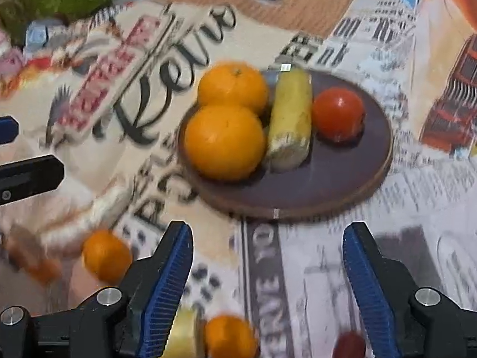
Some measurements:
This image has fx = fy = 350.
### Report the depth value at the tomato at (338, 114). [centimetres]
Approximately 28.4 cm.

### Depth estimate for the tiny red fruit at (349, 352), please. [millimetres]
Approximately 179 mm.

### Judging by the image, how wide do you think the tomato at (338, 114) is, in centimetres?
Approximately 4.6 cm.

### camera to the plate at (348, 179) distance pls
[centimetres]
Approximately 26.8 cm.

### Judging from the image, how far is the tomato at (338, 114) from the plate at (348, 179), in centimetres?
Approximately 5.6 cm.

